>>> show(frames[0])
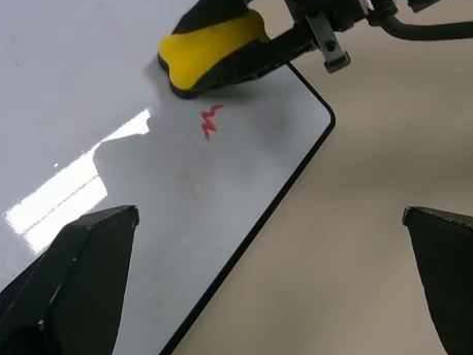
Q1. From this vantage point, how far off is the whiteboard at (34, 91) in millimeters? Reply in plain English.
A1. Close to 199 mm.

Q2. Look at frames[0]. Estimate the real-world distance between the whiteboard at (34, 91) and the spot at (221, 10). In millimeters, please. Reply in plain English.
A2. Estimated: 109 mm.

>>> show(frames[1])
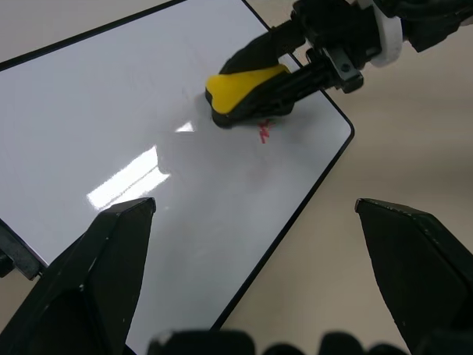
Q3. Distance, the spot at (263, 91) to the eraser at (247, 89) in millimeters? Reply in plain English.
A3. Roughly 21 mm.

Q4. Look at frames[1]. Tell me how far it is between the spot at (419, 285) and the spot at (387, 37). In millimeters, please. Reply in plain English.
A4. Best guess: 163 mm.

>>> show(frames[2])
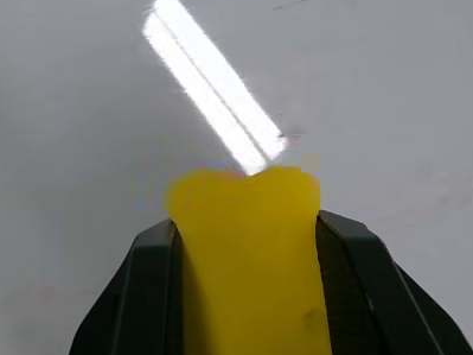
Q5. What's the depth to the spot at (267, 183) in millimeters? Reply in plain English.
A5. Approximately 98 mm.

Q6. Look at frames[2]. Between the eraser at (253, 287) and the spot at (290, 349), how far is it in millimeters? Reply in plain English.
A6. That's roughly 13 mm.

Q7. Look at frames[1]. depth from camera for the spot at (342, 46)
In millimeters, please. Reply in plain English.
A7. I'd estimate 189 mm.

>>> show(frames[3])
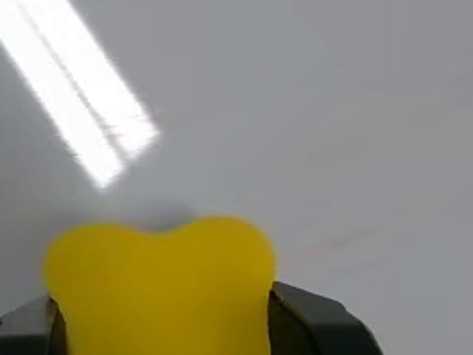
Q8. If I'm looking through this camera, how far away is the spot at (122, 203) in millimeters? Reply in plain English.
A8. 122 mm.

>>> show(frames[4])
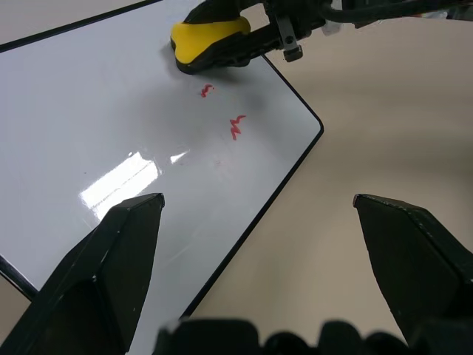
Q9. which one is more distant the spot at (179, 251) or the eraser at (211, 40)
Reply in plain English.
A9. The eraser at (211, 40) sits farther back.

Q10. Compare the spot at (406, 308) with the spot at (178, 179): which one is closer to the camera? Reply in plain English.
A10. The nearer one is the spot at (406, 308).

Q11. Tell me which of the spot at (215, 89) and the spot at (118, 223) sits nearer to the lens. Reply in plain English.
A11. The spot at (118, 223), I think.

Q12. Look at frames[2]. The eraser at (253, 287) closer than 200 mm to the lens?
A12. yep

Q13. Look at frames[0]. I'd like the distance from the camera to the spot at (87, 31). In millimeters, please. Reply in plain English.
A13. Depth: 229 mm.

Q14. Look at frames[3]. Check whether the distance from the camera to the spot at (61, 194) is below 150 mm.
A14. yep

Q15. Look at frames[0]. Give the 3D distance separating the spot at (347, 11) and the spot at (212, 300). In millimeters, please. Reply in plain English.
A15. It comes to 159 mm.

